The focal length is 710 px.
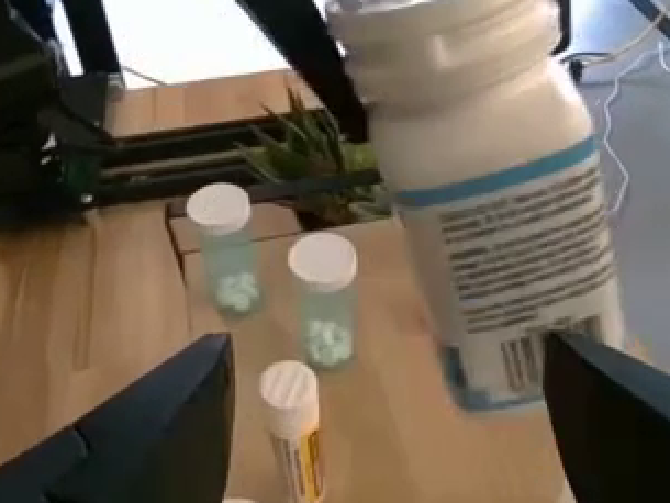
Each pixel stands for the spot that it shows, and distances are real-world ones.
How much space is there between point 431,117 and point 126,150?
0.568 metres

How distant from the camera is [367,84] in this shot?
0.378 ft

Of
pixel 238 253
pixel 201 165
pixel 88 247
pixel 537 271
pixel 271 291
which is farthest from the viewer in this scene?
pixel 201 165

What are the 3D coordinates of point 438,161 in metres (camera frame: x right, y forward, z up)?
(0.017, 0.115, 0.015)

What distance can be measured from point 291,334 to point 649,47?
7.757 ft

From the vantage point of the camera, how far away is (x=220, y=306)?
1.112 feet

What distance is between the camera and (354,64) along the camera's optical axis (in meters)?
0.116

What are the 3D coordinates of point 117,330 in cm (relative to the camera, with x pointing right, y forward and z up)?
(-15.9, 52.1, -5.8)

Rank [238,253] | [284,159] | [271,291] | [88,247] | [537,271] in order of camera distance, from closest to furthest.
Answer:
[537,271] → [238,253] → [271,291] → [284,159] → [88,247]

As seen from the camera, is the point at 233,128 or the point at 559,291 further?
the point at 233,128

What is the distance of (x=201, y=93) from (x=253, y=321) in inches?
17.52

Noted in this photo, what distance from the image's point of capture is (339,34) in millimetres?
114

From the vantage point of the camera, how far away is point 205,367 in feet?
0.297

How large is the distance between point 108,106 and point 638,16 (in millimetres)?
2289

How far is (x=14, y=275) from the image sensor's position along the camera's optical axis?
22.08 inches

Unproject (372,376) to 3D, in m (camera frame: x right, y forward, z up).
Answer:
(0.016, 0.312, -0.054)

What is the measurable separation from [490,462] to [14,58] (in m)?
0.441

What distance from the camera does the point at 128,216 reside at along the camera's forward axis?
0.606 metres

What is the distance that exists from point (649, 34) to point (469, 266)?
258.8cm

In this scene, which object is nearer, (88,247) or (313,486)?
(313,486)

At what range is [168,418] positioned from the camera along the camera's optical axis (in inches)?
2.98

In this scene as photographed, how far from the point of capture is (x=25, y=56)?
0.525 m

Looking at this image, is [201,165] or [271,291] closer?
[271,291]
